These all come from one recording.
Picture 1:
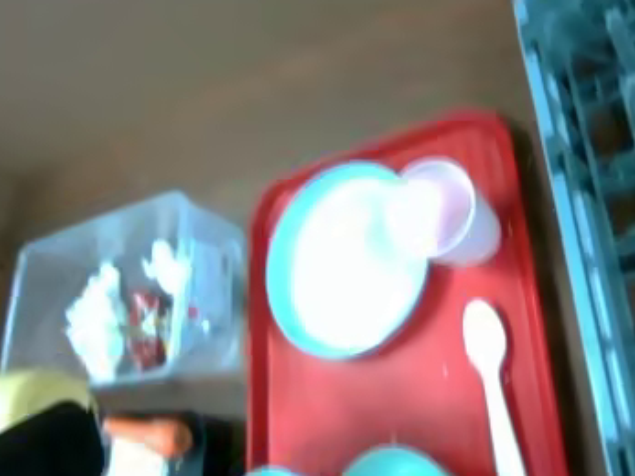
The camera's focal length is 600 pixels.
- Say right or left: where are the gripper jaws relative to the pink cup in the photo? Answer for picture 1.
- left
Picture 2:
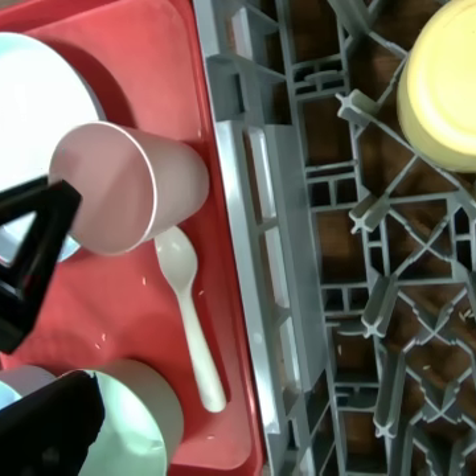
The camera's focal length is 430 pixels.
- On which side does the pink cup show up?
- left
